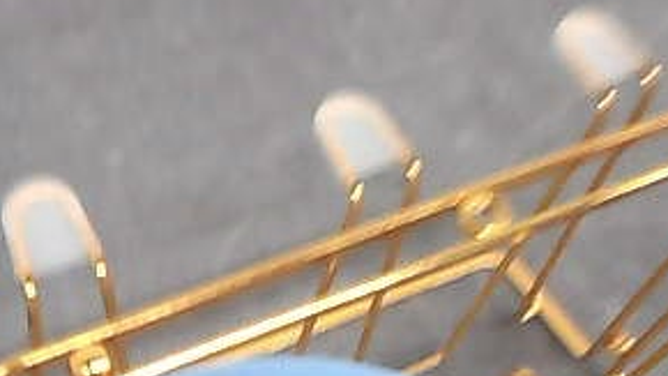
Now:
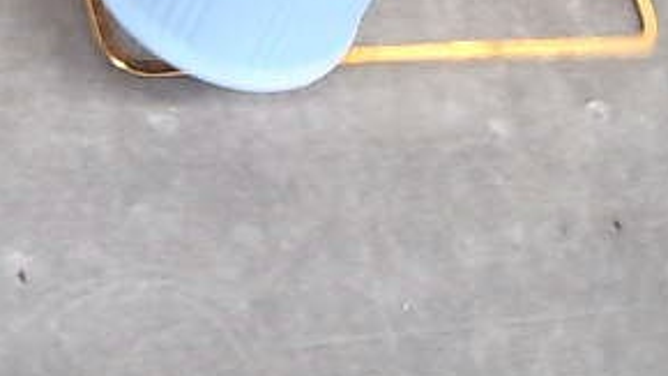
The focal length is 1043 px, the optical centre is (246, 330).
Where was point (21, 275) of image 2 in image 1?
out of view
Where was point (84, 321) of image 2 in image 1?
out of view
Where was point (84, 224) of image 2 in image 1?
out of view
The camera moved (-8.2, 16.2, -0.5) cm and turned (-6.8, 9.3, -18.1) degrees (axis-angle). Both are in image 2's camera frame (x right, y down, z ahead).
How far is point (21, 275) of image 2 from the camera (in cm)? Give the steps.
Match in image 1: out of view, so can't triangulate
Depth ~ 29.2 cm
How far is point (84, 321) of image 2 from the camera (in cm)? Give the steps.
Match in image 1: out of view, so can't triangulate
Depth ~ 29.4 cm
